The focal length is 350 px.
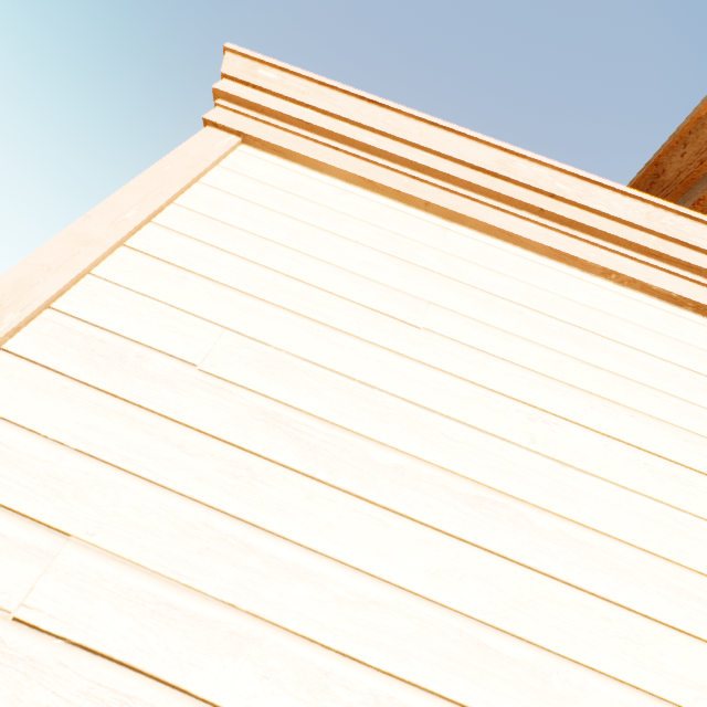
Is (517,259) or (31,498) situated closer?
(31,498)

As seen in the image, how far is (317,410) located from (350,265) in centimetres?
65

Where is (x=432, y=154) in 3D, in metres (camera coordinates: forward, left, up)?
(1.82, -0.41, 1.03)

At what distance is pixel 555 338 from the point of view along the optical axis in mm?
1420

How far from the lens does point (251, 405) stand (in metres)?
1.05

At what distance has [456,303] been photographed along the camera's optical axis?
1.43 meters

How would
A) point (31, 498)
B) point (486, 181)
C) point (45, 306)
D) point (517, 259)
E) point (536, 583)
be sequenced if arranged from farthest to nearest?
point (486, 181) → point (517, 259) → point (45, 306) → point (536, 583) → point (31, 498)

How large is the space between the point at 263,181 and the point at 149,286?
76cm

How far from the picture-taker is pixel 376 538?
92 cm

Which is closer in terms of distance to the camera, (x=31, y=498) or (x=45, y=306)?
(x=31, y=498)

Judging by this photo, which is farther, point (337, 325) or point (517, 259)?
point (517, 259)

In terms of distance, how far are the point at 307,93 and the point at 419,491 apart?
6.54 feet

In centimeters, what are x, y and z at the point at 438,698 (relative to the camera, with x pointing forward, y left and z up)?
(77, -18, -75)

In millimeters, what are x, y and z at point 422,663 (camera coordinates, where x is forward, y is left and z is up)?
(800, -156, -702)

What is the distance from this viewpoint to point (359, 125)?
1829 millimetres

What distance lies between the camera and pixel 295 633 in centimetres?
79

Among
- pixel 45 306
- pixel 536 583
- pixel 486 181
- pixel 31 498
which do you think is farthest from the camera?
pixel 486 181

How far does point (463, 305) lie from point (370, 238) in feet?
1.64

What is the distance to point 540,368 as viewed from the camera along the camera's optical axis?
4.34 feet

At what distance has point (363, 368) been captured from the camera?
1.19m

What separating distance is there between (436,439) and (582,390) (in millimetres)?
633

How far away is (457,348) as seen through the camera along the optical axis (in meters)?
1.31

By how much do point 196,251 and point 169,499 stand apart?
2.92 feet
